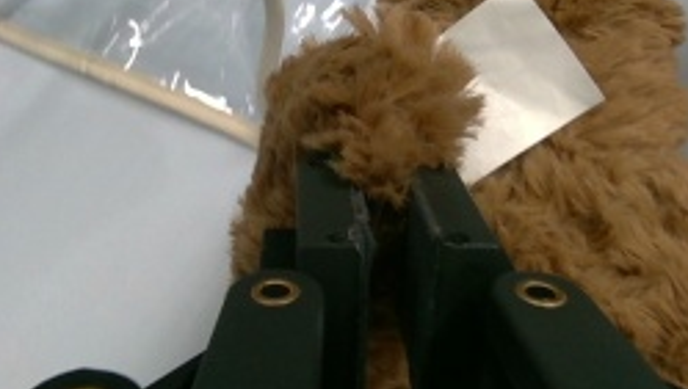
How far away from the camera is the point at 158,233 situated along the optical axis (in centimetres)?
27.3

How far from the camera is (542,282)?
0.07 metres

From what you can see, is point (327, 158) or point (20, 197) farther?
point (20, 197)

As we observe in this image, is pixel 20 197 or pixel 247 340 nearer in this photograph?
pixel 247 340

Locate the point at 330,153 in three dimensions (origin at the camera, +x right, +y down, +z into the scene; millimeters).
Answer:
(-2, -7, 103)

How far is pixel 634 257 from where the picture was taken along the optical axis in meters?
0.12

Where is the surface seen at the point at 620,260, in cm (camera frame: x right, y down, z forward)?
(5.4, 1.3, 12.2)

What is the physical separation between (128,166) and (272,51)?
0.10 meters

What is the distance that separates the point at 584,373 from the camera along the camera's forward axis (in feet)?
0.19

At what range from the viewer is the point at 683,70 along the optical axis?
1.007ft

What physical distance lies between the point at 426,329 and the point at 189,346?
0.620 feet

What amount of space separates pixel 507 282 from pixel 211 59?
27.2 centimetres

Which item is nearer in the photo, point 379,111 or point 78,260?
point 379,111

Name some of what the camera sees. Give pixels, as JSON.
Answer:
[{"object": "white tag", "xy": [523, 81]}]

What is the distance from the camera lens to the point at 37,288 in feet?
0.86

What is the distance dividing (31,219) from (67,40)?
11.0 cm

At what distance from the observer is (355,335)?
8.1 centimetres

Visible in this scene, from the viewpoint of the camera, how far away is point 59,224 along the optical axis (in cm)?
27.5
